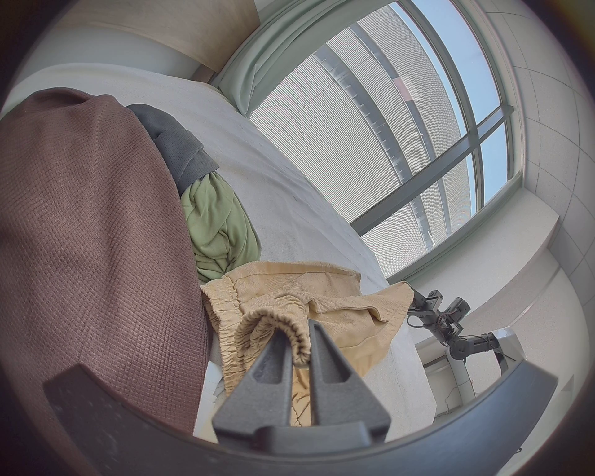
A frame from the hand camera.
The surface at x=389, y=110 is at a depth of 88.7 centimeters.
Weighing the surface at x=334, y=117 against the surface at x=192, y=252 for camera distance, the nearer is the surface at x=192, y=252.
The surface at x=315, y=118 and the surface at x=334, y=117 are 13.8 centimeters apart.
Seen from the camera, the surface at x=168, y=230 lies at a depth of 10.5 centimeters.
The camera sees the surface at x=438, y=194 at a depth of 126.0 centimeters.
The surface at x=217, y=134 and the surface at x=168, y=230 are 35.3 centimeters apart.
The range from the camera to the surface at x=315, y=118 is 90.7 centimeters.
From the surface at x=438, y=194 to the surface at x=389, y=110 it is 97.2 centimeters.
